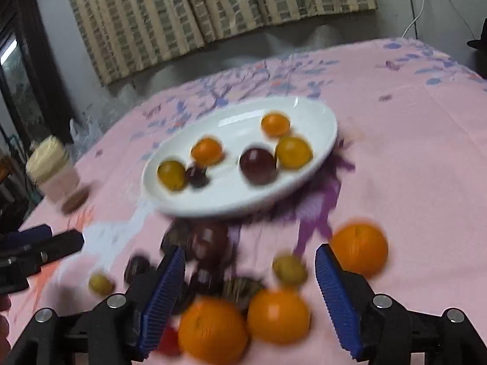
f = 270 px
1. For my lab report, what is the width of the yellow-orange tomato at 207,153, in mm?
39
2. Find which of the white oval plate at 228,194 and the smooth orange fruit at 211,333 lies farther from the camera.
white oval plate
